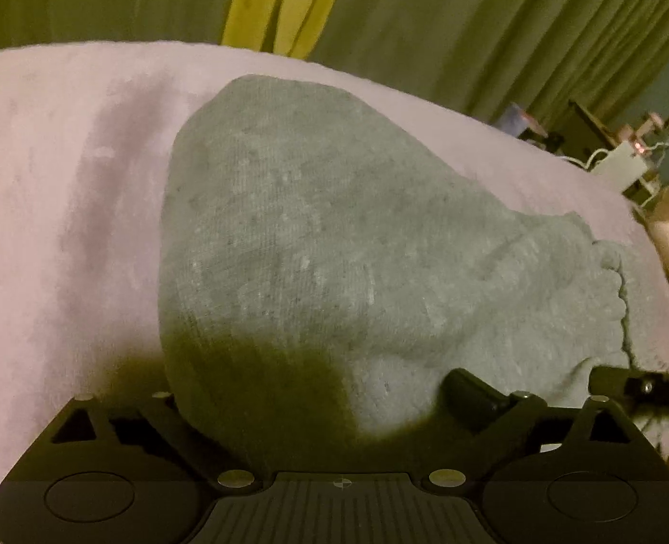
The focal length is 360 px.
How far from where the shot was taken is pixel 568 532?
38 millimetres

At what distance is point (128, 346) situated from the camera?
0.117 metres

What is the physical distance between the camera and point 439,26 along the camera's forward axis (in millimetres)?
829

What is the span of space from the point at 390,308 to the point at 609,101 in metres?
1.569

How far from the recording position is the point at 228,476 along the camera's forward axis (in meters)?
0.061

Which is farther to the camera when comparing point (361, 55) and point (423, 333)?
point (361, 55)

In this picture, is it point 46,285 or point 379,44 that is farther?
point 379,44

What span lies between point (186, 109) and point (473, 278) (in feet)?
0.651

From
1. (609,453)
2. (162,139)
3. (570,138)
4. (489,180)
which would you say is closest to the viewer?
(609,453)

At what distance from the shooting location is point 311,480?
60 mm

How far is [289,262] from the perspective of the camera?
111 millimetres

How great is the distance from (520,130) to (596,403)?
1.055 meters

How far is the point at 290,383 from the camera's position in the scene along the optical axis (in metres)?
0.103

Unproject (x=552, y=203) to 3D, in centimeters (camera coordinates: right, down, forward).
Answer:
(24.8, -8.1, 35.4)

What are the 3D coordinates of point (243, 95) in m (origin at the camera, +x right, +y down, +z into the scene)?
(-0.043, -0.083, 0.151)

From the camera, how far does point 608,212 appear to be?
17.20 inches

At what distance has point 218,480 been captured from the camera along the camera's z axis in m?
0.059

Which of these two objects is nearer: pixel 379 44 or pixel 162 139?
pixel 162 139

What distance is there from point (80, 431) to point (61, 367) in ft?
0.134

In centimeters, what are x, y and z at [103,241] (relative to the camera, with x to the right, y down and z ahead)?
(-9.9, -1.4, 13.3)

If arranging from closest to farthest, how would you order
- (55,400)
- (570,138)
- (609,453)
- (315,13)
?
1. (609,453)
2. (55,400)
3. (315,13)
4. (570,138)

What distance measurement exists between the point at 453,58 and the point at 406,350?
1.107 metres

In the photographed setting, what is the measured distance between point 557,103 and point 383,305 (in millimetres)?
1359
